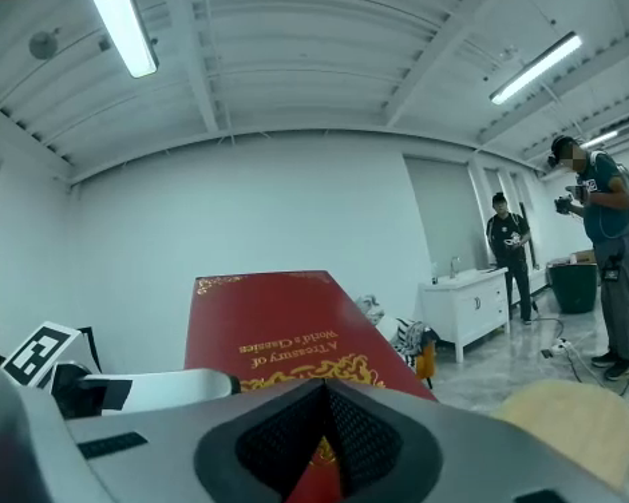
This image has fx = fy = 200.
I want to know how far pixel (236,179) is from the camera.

Pixel (236,179) has a depth from the camera of 1.97 m.

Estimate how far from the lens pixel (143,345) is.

From the lens, pixel (143,345) is about 1.47 m away.

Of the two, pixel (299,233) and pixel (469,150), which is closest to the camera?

In the comparison between pixel (299,233) and pixel (469,150), the closer to the camera is pixel (299,233).

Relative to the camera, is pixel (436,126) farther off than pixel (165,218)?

Yes

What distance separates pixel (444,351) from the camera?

From the lens, pixel (444,351) is about 1.82 m away.

